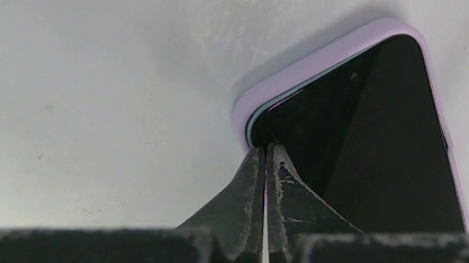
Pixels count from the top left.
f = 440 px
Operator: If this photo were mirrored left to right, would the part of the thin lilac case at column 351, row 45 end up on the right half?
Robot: no
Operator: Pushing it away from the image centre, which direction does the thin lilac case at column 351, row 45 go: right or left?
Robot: right
